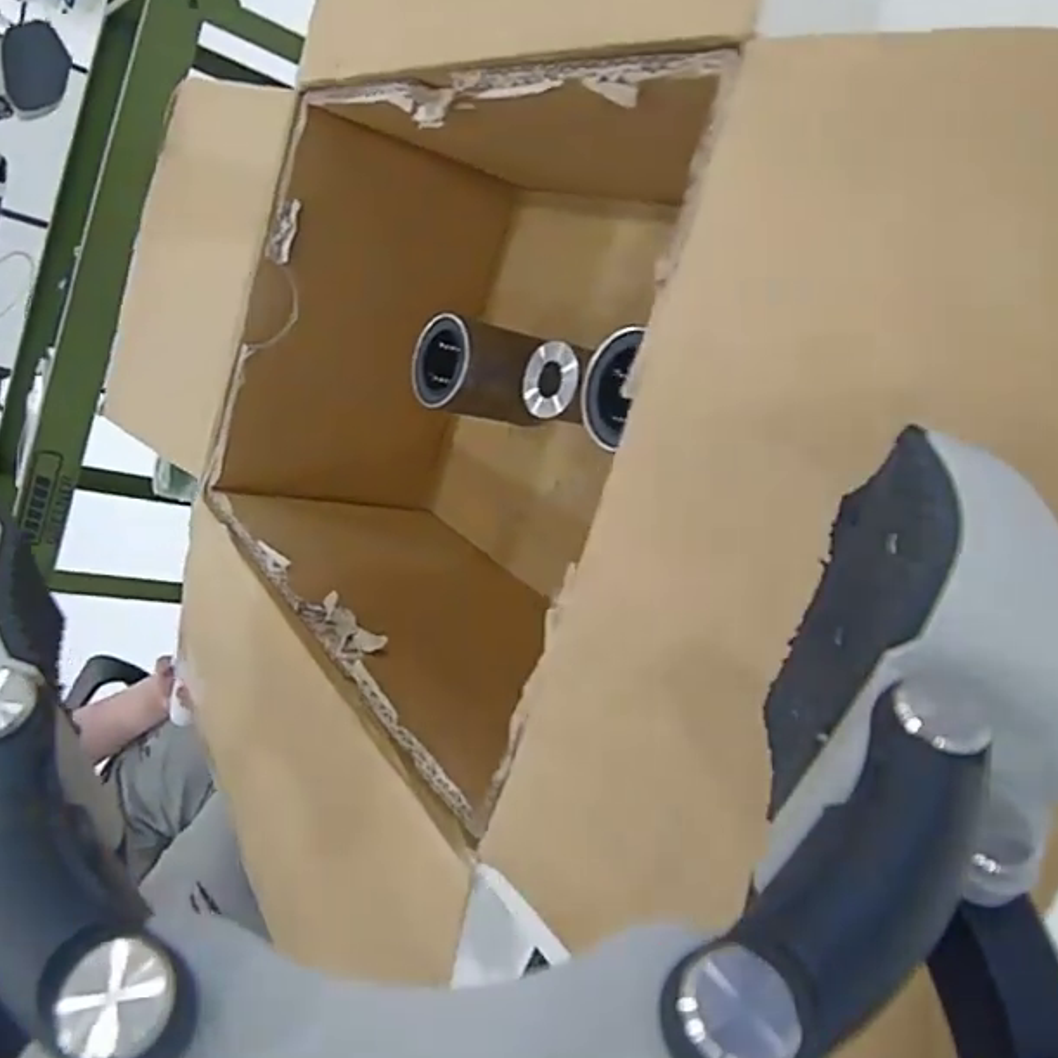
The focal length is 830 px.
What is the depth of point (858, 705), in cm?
7.7
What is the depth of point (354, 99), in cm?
39.2
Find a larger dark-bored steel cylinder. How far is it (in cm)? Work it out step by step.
Pixel: (483, 373)
Endpoints: (487, 418), (505, 330)
Span in the image = sqrt((505 - 487)^2 + (418 - 330)^2) = 90 px
True span ≈ 4.8 cm
Distance from the camera = focal length * true span / span in the image = 830 * 4.8 / 90 = 44.3 cm
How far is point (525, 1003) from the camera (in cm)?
5.9
